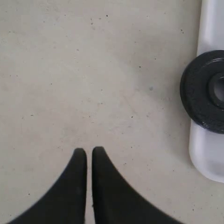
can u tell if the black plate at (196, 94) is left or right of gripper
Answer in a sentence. With the gripper as reference, the black plate at (196, 94) sits to the right.
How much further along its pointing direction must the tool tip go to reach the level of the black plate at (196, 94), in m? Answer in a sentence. To be level with the black plate at (196, 94), the gripper must still advance 0.133 m.
